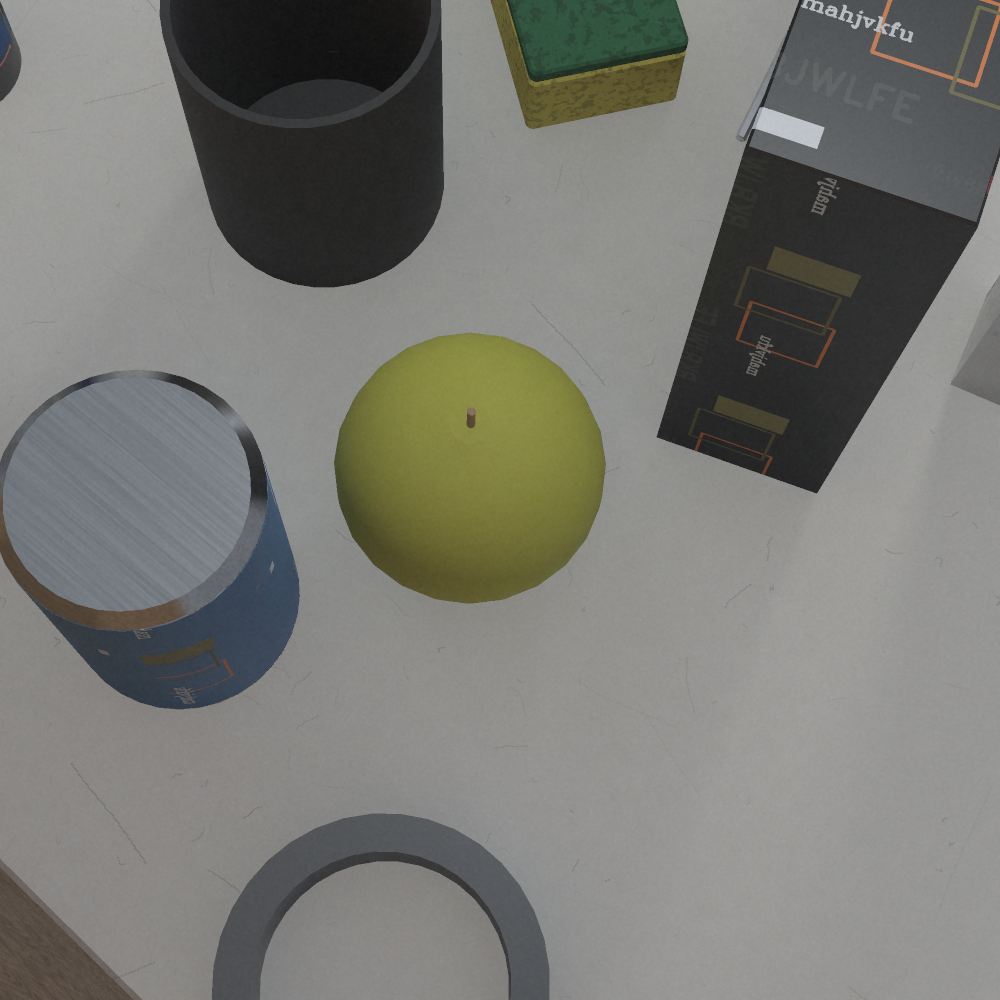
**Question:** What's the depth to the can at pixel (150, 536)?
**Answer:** I'd say 46.6 cm.

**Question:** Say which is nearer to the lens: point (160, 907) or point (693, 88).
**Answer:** Point (160, 907), by the look of it.

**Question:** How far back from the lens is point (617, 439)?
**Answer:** Around 59.5 cm.

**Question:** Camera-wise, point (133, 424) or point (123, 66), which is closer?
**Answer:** Closer: point (133, 424)

